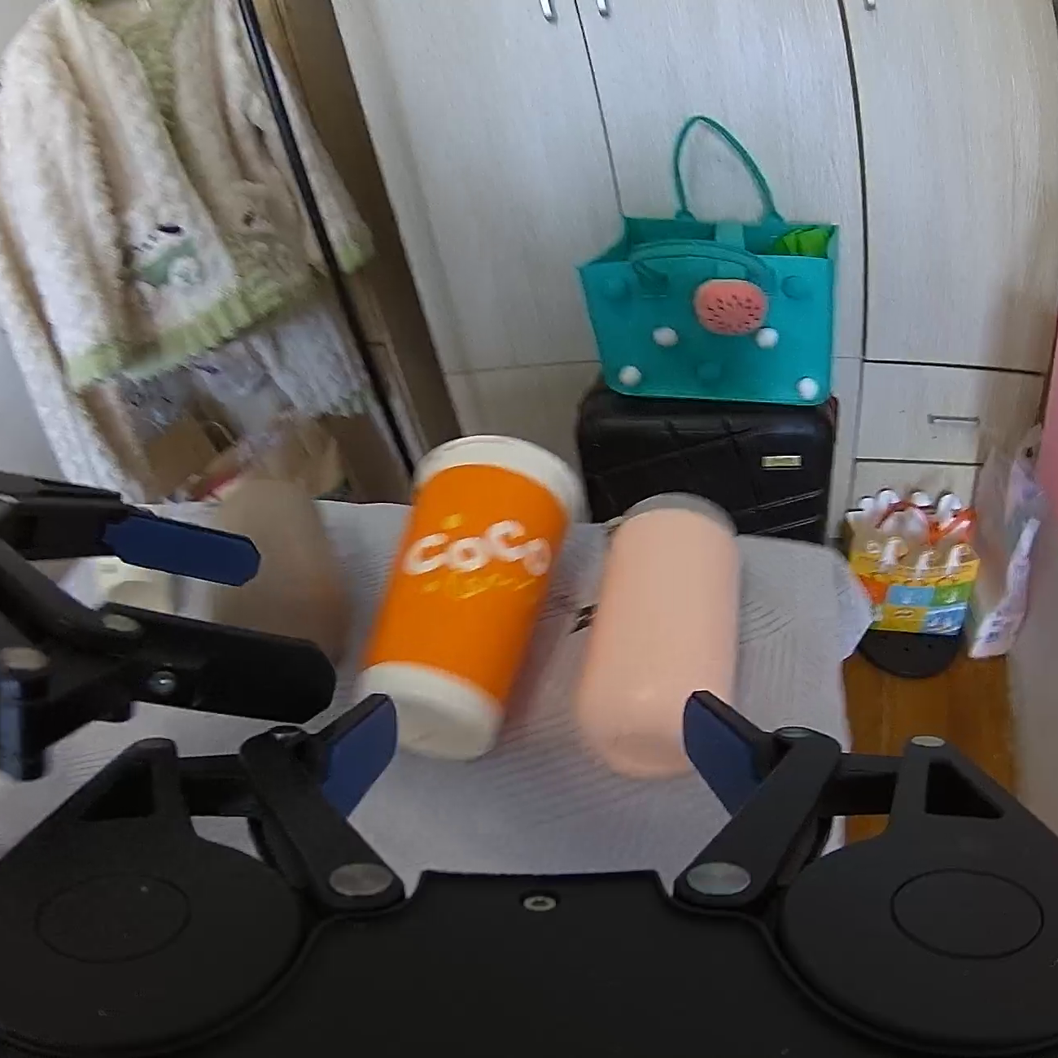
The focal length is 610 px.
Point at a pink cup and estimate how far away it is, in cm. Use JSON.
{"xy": [662, 640], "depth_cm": 21.2}
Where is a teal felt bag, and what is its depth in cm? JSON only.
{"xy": [703, 310], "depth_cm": 60.4}
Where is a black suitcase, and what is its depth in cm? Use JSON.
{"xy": [762, 461], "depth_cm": 72.8}
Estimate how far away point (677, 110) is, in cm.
62.3
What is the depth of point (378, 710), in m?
0.119
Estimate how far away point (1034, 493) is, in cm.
70.6
